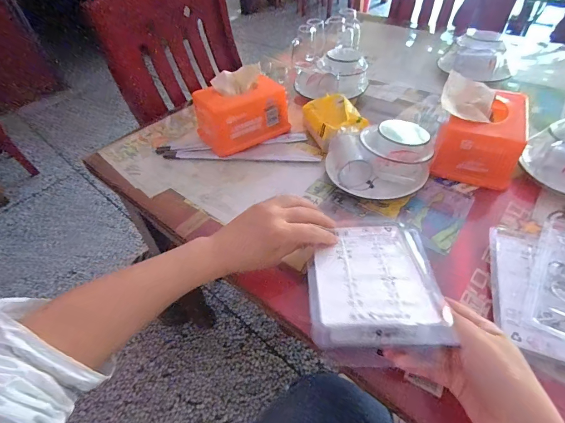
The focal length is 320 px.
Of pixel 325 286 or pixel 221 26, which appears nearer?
pixel 325 286

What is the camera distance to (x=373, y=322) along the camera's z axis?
0.990 ft

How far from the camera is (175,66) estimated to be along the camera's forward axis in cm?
81.0

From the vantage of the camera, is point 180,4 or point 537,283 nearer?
point 537,283

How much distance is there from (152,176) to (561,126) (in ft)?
2.191

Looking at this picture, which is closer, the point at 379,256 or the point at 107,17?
the point at 379,256

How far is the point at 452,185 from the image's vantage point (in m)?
0.500

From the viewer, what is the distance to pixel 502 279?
1.200 feet

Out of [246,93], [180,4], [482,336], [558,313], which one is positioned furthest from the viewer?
[180,4]

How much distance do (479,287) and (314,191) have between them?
0.849 ft

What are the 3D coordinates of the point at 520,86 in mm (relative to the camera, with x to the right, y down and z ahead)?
(516, -272, 690)

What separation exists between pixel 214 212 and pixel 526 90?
70.1cm

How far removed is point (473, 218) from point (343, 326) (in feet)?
0.912

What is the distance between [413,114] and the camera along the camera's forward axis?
25.37 inches

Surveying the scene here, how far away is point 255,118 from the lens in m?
0.568

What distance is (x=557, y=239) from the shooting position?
0.382 metres

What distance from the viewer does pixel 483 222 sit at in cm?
44.5

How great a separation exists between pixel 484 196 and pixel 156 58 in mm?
753

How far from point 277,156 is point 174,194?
0.193 metres

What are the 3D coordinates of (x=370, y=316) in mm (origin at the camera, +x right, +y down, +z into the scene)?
(84, 100, 305)

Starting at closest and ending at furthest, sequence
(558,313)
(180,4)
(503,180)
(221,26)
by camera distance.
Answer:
(558,313)
(503,180)
(180,4)
(221,26)

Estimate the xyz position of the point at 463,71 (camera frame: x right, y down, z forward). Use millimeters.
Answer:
(388, -302, 684)

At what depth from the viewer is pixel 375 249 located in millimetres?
379
